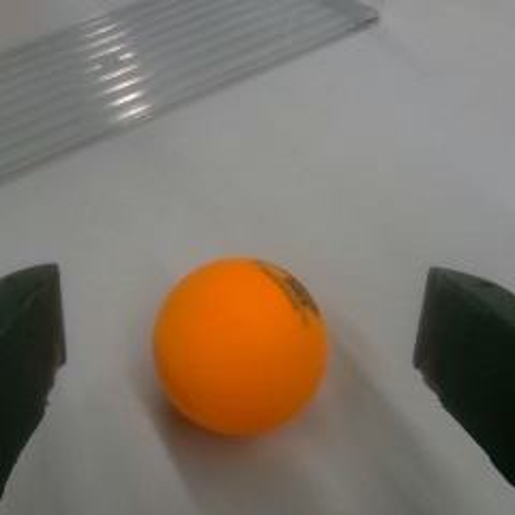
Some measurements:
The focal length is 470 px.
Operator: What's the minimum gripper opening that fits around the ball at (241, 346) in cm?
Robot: 3.8
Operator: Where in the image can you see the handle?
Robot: Can't see any handle.
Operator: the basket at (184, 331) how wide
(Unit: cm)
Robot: Not in this picture.
